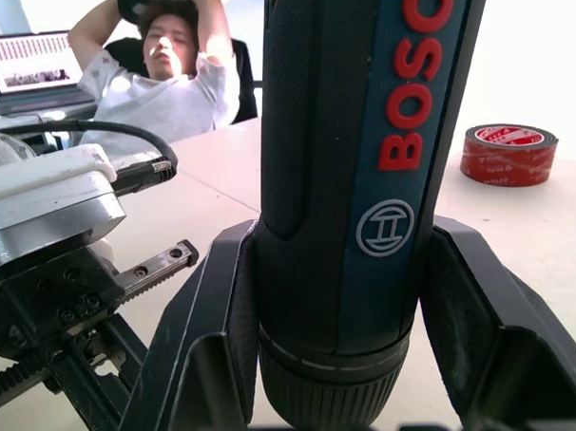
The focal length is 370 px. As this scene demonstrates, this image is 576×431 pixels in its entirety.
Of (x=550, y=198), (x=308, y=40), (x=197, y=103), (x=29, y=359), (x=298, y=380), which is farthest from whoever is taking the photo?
(x=197, y=103)

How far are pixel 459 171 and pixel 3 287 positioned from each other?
0.46 meters

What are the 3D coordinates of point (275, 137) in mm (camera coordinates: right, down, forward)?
(-2, -14, 66)

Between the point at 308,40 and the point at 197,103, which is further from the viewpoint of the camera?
the point at 197,103

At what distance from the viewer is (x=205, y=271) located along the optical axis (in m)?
0.07

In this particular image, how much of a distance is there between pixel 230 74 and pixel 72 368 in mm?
989

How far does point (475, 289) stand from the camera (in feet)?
0.20

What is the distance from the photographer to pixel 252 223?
0.09m

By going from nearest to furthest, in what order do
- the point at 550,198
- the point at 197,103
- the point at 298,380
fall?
the point at 298,380
the point at 550,198
the point at 197,103

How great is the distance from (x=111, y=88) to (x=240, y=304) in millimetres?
1141

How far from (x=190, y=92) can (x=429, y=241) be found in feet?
3.35

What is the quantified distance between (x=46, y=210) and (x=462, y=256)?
10.9 cm

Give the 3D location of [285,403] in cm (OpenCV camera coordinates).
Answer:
(-0.1, 4.5, 8.8)

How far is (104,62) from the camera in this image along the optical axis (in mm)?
1071

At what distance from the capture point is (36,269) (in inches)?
5.48

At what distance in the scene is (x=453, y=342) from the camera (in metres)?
0.07

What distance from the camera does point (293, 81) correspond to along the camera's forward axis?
6.1 centimetres

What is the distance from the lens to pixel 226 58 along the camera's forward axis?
1.01 meters

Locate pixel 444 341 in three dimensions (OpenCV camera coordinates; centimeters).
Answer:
(3.1, 2.5, 7.2)

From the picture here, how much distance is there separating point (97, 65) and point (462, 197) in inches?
42.78

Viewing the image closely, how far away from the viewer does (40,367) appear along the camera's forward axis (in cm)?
13.8

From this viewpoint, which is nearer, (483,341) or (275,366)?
(483,341)

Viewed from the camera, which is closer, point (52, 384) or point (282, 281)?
point (282, 281)
